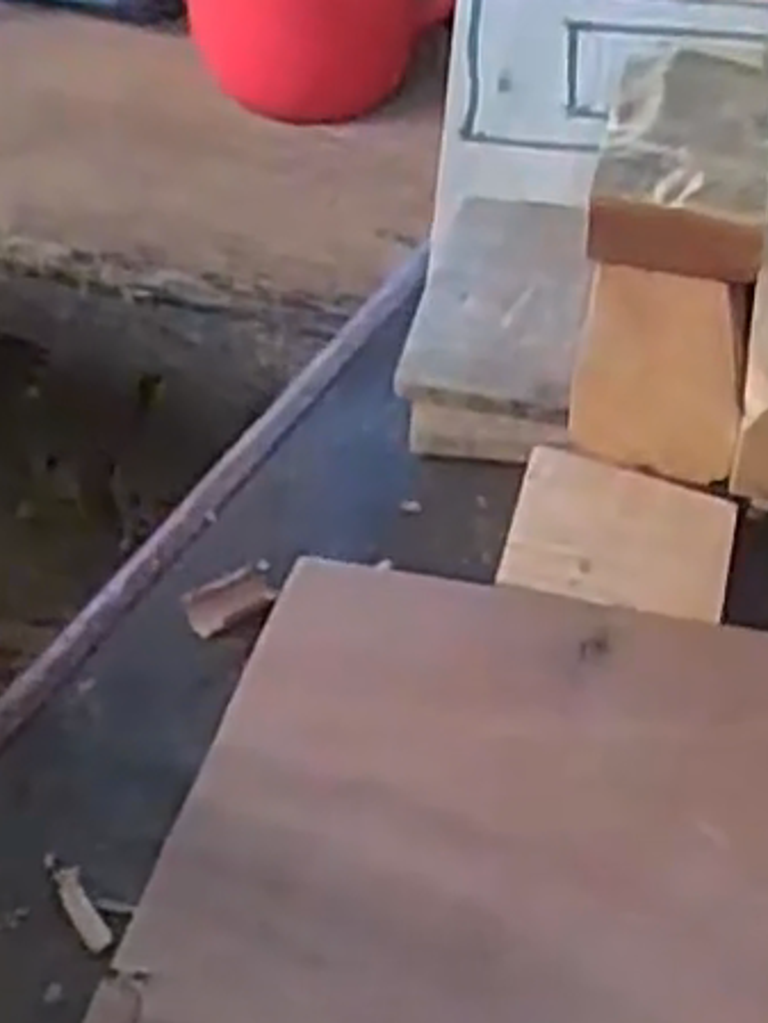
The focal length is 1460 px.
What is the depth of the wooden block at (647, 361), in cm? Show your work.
Edges: (675, 274), (644, 469)
Actual span: about 6.5 cm
Apparent span = sqrt((675 - 644)^2 + (469 - 274)^2) = 197 px
Depth = focal length * actual span / apparent span = 1460 * 6.5 / 197 = 48.2 cm
